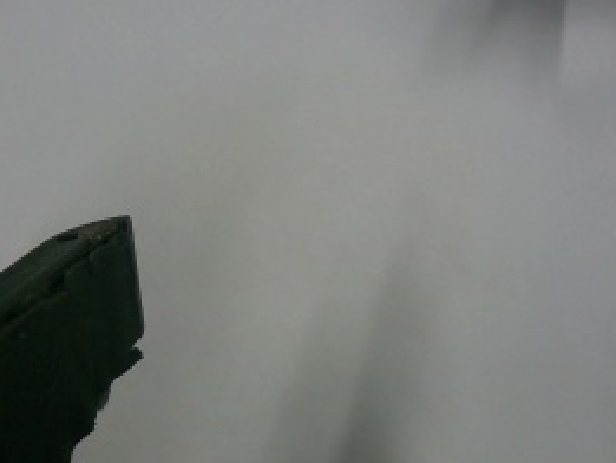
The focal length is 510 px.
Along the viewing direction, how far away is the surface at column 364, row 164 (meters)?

0.207 meters

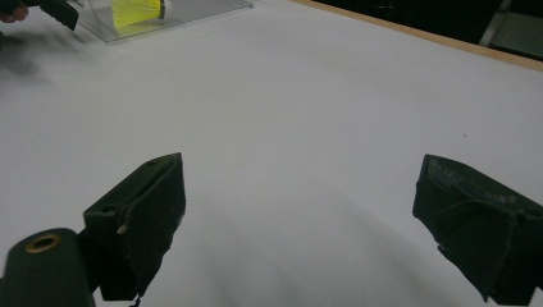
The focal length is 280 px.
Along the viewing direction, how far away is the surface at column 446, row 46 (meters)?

0.358 meters

